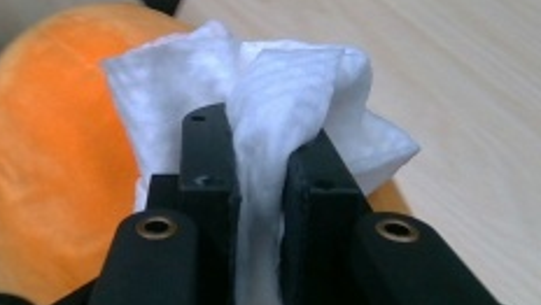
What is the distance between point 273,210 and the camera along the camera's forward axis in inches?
3.39

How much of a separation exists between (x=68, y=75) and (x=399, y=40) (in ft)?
0.703

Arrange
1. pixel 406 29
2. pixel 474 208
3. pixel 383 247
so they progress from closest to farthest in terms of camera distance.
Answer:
pixel 383 247
pixel 474 208
pixel 406 29

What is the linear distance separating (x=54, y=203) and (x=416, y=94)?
209 mm

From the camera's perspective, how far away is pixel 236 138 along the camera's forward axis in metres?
0.088

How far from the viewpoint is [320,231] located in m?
0.076

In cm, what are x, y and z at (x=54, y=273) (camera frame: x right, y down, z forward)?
(-4.1, 2.3, 9.4)

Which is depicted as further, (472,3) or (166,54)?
(472,3)

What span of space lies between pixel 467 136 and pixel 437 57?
50 millimetres

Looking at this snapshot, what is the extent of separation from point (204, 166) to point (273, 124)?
0.016m

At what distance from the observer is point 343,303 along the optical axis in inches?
3.10

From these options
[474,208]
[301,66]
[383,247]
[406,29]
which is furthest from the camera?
[406,29]

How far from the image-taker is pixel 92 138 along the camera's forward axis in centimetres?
9.9

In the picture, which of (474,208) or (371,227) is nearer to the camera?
(371,227)

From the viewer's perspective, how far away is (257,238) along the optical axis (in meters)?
0.086

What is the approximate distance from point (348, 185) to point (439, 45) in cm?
23.1

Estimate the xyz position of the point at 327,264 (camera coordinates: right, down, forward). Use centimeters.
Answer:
(0.8, 1.6, 7.8)

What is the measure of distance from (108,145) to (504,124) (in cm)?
21.3

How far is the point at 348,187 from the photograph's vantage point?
0.076 metres

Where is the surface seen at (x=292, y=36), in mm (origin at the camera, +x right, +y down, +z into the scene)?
(12, -66, 285)

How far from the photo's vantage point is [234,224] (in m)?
0.074

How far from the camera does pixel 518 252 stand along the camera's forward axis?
0.223m

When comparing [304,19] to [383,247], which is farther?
[304,19]
